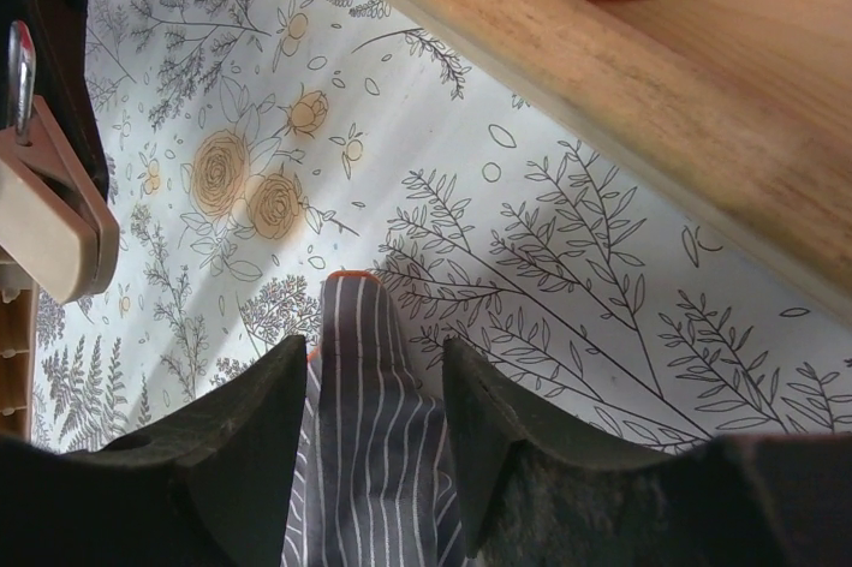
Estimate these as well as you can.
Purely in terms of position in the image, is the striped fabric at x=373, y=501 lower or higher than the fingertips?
lower

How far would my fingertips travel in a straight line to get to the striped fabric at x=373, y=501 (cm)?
4.9 centimeters

